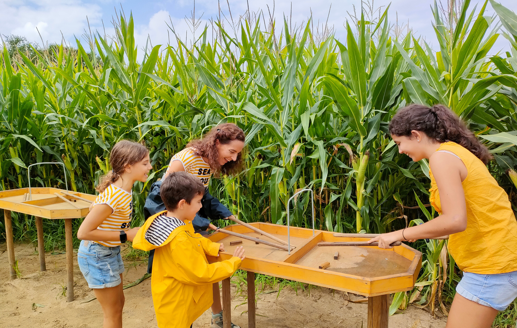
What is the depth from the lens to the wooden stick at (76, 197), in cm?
349.4
